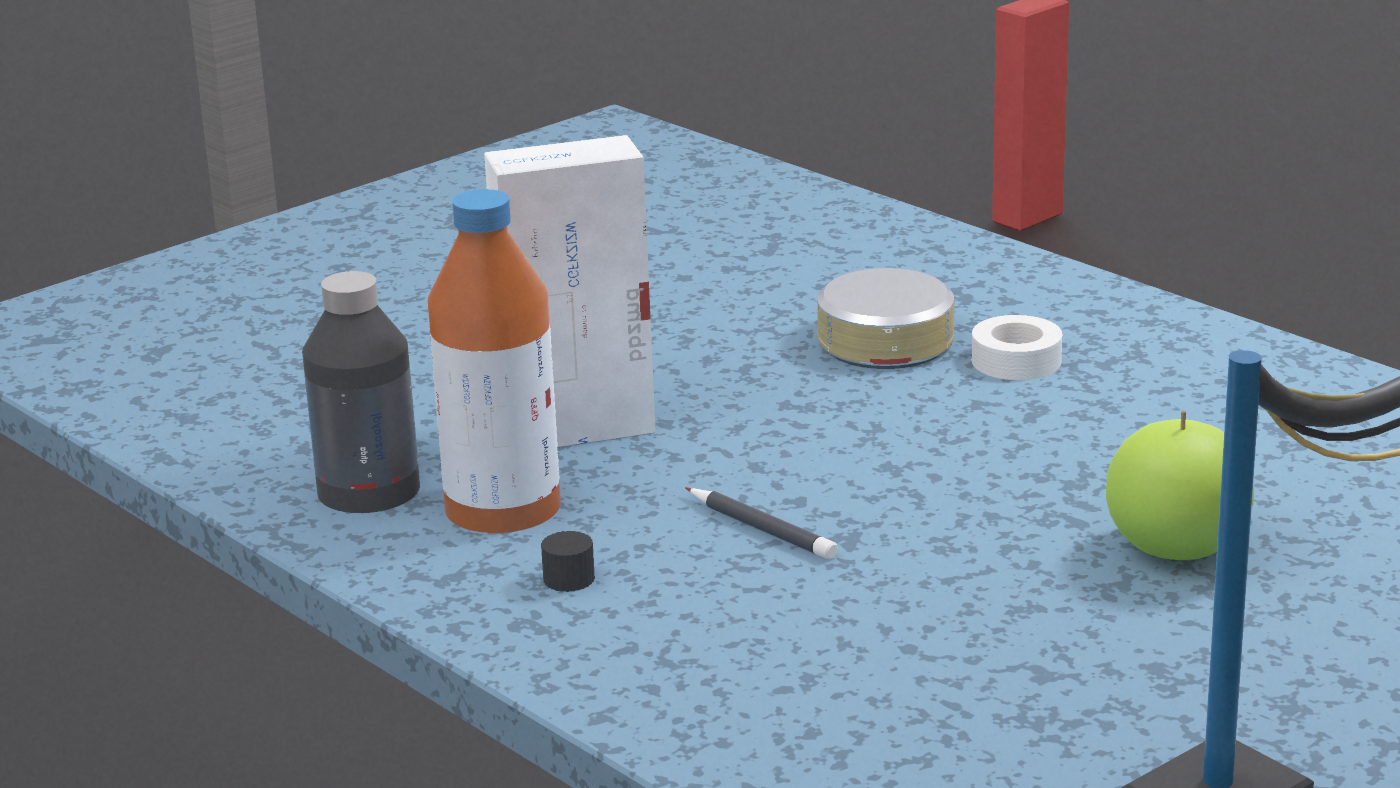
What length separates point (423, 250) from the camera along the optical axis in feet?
5.894

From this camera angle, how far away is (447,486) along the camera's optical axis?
4.682ft

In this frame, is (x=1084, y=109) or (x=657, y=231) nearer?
(x=657, y=231)

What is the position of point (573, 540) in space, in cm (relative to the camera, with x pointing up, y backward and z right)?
(-7.7, -136.6, -6.6)

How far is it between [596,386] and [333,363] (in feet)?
0.549

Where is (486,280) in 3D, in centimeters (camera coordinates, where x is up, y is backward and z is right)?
(6.0, -136.8, -11.2)

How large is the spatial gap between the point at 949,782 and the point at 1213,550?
24.1cm

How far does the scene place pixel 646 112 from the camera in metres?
4.195

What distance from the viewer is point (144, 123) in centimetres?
422.3

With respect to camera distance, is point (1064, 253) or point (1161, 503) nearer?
point (1161, 503)

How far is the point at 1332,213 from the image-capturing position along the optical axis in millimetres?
3708

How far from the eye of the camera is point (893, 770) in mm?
1201

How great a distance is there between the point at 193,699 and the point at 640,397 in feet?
4.075

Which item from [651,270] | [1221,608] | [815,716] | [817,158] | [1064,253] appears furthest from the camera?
[817,158]

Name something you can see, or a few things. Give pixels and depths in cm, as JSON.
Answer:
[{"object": "pen", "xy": [767, 523], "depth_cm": 140.5}]

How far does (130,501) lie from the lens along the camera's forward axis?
151.2cm

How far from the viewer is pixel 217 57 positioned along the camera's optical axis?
299.0cm

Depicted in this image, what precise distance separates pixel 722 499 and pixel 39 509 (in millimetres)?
1759
